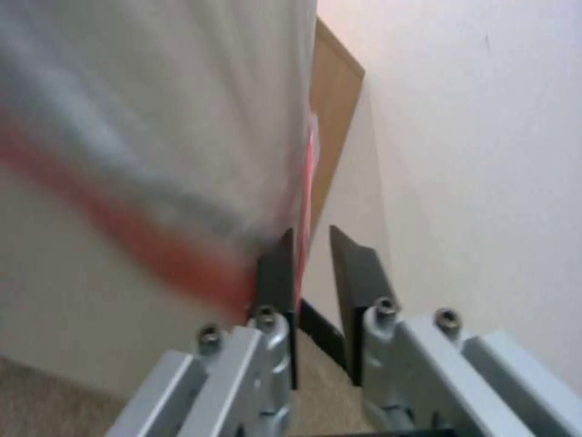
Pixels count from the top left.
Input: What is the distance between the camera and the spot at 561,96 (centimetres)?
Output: 44.0 centimetres.
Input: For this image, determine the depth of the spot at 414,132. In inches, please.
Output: 21.3 inches.
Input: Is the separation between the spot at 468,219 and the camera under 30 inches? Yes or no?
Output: Yes.
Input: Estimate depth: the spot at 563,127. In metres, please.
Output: 0.441 metres.
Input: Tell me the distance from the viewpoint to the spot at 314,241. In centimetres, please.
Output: 66.0 centimetres.
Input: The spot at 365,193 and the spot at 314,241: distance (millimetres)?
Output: 141 millimetres.
